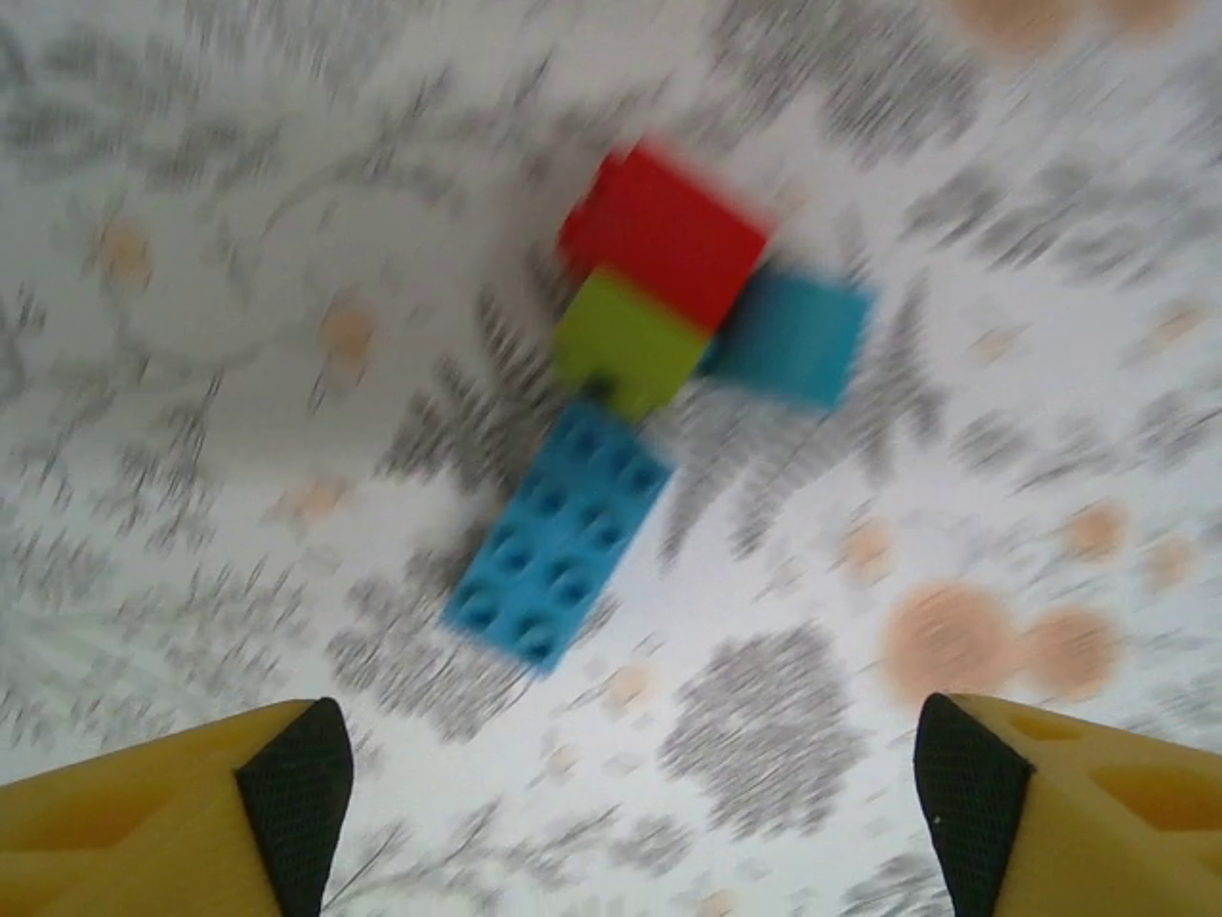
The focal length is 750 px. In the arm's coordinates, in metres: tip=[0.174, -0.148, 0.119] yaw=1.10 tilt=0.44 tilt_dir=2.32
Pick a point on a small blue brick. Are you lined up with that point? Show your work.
Small blue brick: pixel (527, 591)
Spot straight below the gripper: (570, 586)
Gap right in the picture ≈ -0.010 m
Gap up in the picture ≈ -0.001 m
Picture right, in the arm's axes = (cos(yaw), sin(yaw)) = (cos(1.10), sin(1.10)) = (0.454, 0.891)
Picture up, in the arm's axes = (-sin(yaw), cos(yaw)) = (-0.891, 0.454)
Move = gap right × picture right + gap up × picture up = -0.010 × (0.454, 0.891) + (-0.001) × (-0.891, 0.454) = (-0.004, -0.009) m
New position = tip + move = (0.174, -0.148) + (-0.004, -0.009) = (0.170, -0.157) m
Length of the move = √((-0.004)² + (-0.009)²) = 0.010 m
Lined up (within 0.02 m)? 0.010 < 0.02, so yes
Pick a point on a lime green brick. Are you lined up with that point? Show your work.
Lime green brick: pixel (621, 339)
Spot straight below the gripper: (570, 586)
Gap right in the picture ≈ 0.013 m
Gap up in the picture ≈ 0.059 m
Picture right, in the arm's axes = (cos(yaw), sin(yaw)) = (cos(1.10), sin(1.10)) = (0.454, 0.891)
Picture up, in the arm's axes = (-sin(yaw), cos(yaw)) = (-0.891, 0.454)
Move = gap right × picture right + gap up × picture up = 0.013 × (0.454, 0.891) + 0.059 × (-0.891, 0.454) = (-0.047, 0.038) m
New position = tip + move = (0.174, -0.148) + (-0.047, 0.038) = (0.127, -0.110) m
Length of the move = √((-0.047)² + 0.038²) = 0.060 m
Lined up (within 0.02 m)? 0.060 ≥ 0.02, so no
